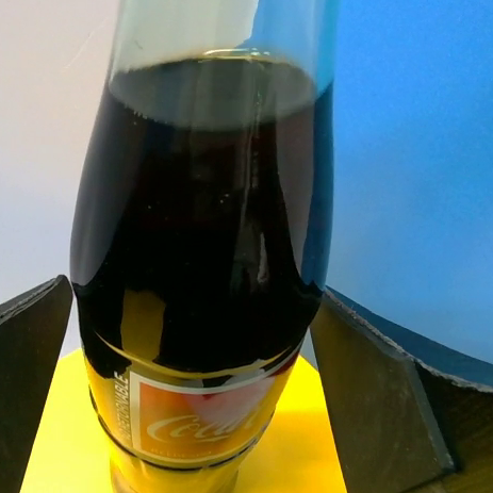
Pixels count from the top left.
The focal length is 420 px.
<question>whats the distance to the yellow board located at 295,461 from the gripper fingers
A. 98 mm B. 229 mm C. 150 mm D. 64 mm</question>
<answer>C. 150 mm</answer>
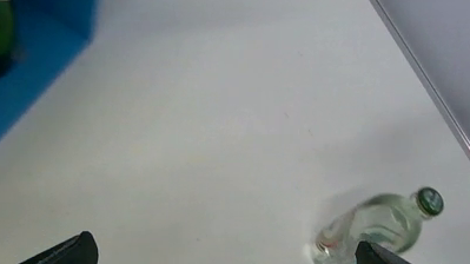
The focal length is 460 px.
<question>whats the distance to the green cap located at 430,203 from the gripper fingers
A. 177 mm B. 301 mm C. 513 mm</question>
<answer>B. 301 mm</answer>
